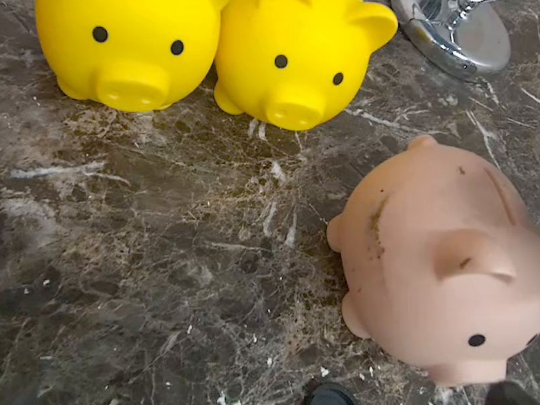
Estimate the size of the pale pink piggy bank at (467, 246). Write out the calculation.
True size ≈ 9.8 cm
Edges: (373, 338), (519, 197)
Apparent size = √((519 − 373)² + (338 − 197)²) = 203 px
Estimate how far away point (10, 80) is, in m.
0.263
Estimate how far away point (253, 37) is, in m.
0.251
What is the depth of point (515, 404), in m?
0.086
